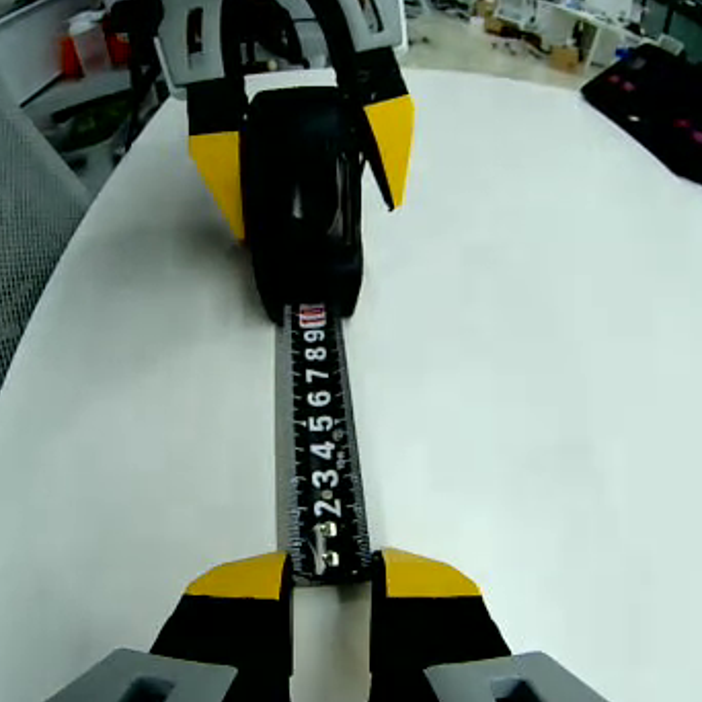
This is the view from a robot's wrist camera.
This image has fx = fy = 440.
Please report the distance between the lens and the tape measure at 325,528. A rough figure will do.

Approx. 12 centimeters

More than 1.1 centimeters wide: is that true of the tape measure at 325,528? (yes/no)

Yes

